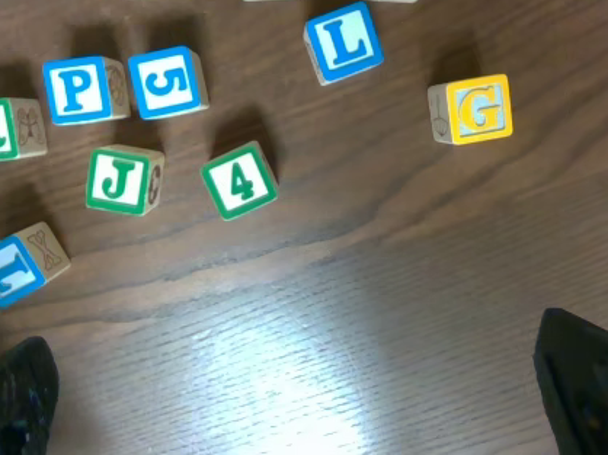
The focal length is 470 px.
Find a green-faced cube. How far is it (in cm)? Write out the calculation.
Position in the image: (237, 178)
Endpoints: (211, 195), (270, 167)
Size in pixels = sqrt((270 - 211)**2 + (195 - 167)**2) = 65 px
Real size ~ 3.2 cm
Distance = focal length * real size / size in pixels = 470 * 3.2 / 65 = 23.1 cm
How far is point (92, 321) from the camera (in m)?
0.28
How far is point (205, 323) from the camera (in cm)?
27.7
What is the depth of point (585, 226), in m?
0.27
